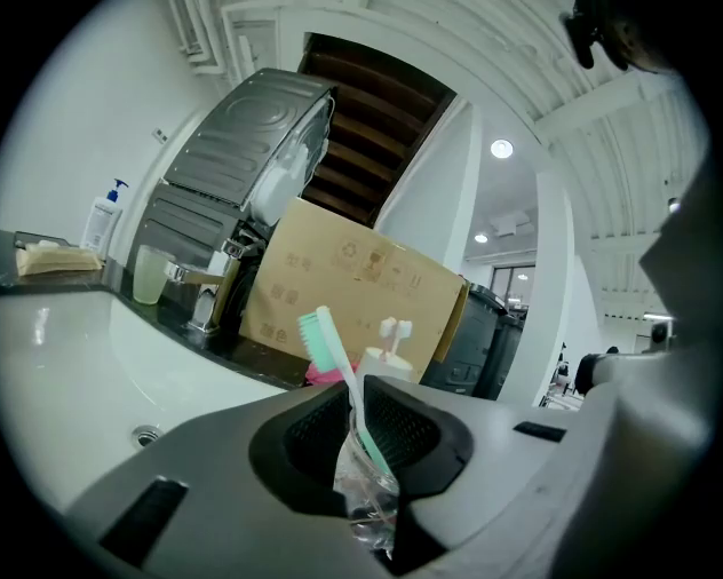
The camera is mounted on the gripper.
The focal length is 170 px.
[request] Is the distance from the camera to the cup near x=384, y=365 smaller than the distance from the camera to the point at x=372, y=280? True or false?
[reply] true
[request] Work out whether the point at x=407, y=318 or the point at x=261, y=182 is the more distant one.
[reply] the point at x=261, y=182
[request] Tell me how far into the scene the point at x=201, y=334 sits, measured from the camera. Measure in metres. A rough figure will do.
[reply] approximately 0.23 m
